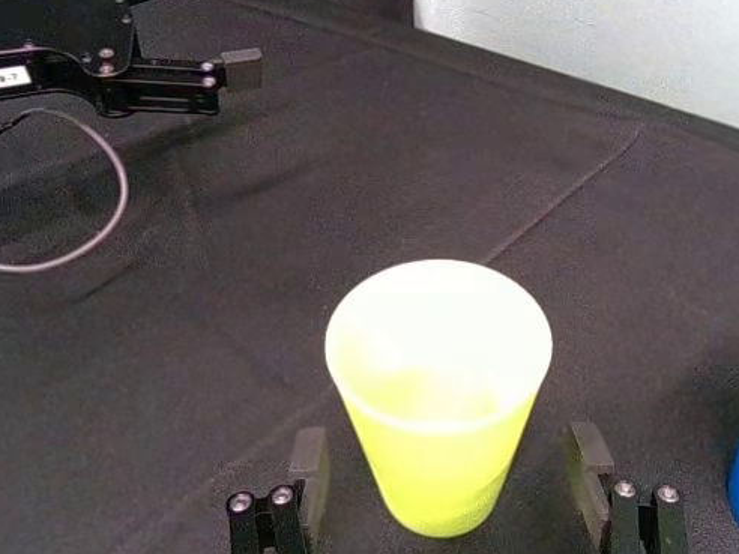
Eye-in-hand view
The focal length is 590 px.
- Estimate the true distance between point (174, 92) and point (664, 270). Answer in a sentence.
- The direct distance between point (174, 92) and point (664, 270) works out to 25.5 cm.
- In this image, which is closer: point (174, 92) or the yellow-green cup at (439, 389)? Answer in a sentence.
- In the depth comparison of point (174, 92) and the yellow-green cup at (439, 389), the closer one is the yellow-green cup at (439, 389).
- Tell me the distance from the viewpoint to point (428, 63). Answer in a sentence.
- Relative to the camera, point (428, 63) sits at a depth of 50.4 cm.
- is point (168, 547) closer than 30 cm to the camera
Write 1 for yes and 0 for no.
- 1
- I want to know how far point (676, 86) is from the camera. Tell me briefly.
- The camera sees point (676, 86) at a depth of 66.5 cm.
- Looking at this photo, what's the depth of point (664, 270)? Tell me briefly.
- The depth at point (664, 270) is 29.5 cm.
